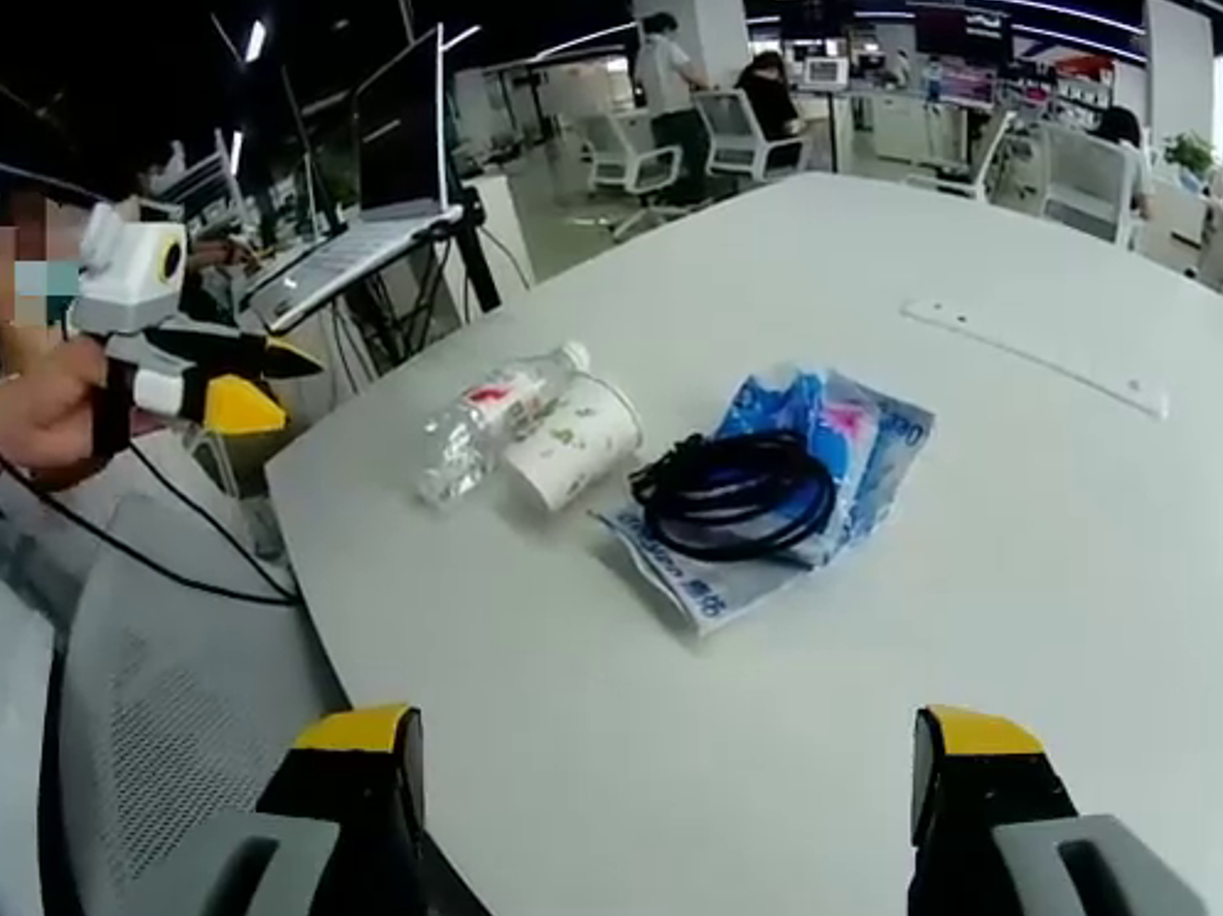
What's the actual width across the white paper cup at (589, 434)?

approximately 5.2cm

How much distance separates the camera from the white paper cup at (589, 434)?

approximately 32.2cm

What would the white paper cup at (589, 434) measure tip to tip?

approximately 8.2cm

